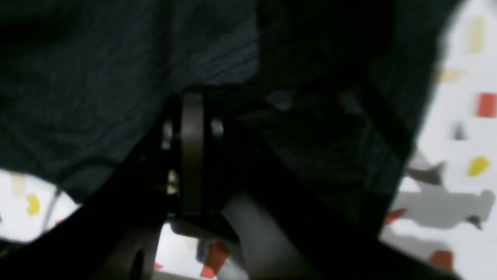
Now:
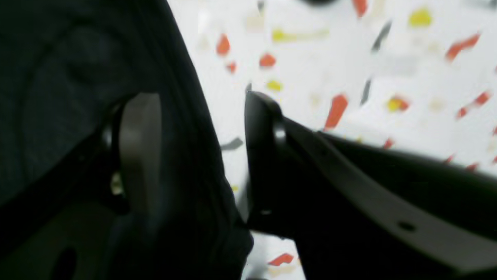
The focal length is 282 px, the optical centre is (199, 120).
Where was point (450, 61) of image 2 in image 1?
out of view
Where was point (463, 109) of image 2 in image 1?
out of view
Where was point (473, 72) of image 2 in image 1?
out of view
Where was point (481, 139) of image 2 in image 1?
out of view
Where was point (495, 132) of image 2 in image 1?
out of view
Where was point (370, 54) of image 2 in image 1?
out of view
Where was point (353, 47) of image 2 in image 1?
out of view
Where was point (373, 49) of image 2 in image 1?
out of view
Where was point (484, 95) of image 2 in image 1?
out of view
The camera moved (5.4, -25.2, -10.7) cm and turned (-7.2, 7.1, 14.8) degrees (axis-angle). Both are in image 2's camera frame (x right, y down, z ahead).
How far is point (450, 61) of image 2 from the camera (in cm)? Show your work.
Same point in image 1: out of view, so can't triangulate
Depth by eye ≈ 15.4 cm
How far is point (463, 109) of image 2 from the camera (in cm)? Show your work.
Same point in image 1: out of view, so can't triangulate
Depth by eye ≈ 16.2 cm
